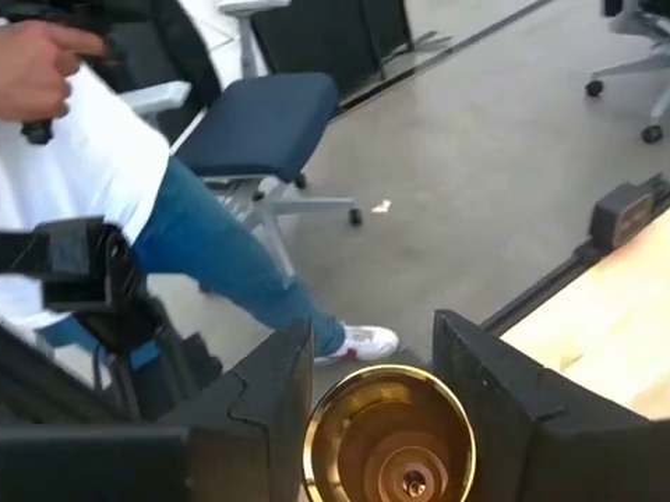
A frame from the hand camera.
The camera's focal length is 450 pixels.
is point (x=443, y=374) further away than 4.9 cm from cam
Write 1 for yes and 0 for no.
1
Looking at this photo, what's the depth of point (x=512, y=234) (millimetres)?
1556 mm
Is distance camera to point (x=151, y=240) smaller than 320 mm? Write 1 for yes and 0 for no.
0
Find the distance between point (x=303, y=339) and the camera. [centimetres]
8.6 cm
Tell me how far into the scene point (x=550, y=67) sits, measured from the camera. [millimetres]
2207 mm
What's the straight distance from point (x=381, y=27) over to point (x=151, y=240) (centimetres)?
210.3 cm
